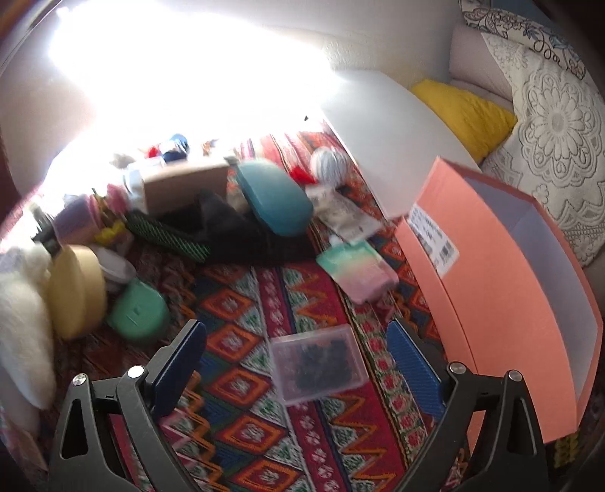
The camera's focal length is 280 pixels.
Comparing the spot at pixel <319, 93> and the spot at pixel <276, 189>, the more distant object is the spot at pixel <319, 93>.
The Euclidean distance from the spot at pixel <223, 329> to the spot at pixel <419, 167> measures 434 mm.
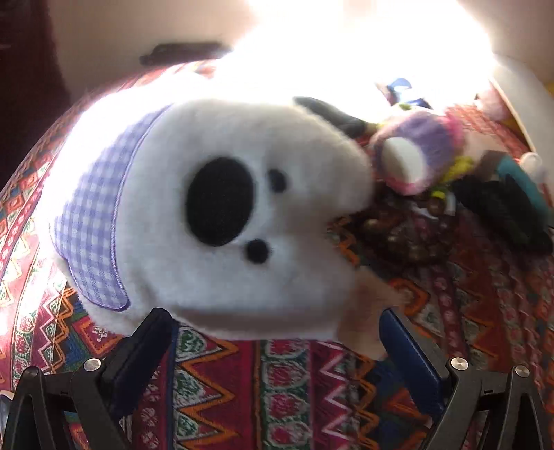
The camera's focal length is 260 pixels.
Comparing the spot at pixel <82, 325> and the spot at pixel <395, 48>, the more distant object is the spot at pixel <395, 48>.
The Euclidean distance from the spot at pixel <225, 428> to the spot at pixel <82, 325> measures 109 mm.
